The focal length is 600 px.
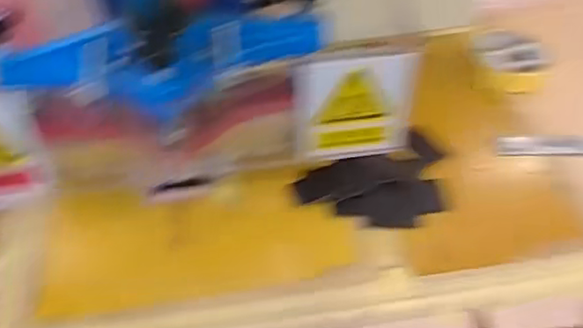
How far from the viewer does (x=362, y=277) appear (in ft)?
1.69

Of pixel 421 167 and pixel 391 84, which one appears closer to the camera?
pixel 391 84

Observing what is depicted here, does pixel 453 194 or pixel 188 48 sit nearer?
pixel 188 48

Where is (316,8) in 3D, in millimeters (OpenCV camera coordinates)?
(20, -125, 486)

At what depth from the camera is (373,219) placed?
0.54 m

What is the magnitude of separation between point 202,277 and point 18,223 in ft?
0.63

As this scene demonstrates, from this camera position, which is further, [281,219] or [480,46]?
[480,46]

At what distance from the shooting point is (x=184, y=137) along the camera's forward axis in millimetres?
470

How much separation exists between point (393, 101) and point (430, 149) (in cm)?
13.0

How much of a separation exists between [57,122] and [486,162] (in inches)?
15.48

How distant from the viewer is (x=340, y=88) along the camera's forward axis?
1.535ft

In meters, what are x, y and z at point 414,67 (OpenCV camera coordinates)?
(0.095, -0.075, 0.467)

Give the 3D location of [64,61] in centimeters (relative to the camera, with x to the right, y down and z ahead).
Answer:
(-17.5, -7.9, 46.6)

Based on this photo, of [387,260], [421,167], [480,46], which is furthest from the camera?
[480,46]

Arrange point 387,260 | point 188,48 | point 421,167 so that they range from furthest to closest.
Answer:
point 421,167 > point 387,260 > point 188,48

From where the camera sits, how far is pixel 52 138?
47.0cm

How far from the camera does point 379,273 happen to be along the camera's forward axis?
51.1 centimetres

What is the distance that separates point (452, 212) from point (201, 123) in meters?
0.24

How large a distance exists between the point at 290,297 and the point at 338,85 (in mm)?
187

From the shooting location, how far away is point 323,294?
513 mm

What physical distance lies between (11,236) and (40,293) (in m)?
0.08

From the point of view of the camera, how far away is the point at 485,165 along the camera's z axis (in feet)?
1.92

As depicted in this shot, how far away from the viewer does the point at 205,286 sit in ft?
1.72
